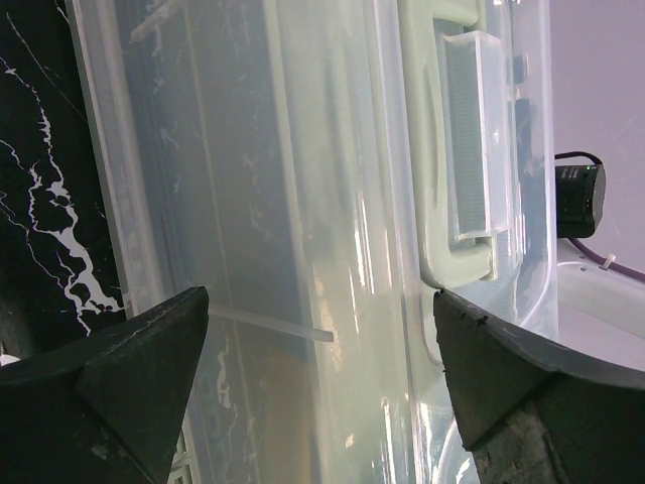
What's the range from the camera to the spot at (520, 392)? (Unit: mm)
about 83mm
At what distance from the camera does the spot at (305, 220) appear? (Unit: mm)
about 119mm
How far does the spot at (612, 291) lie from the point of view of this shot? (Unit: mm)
about 394mm
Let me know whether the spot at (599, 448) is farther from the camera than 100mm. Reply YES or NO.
NO
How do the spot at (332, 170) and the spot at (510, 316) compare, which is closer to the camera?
the spot at (332, 170)
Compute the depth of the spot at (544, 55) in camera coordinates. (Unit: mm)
about 207mm
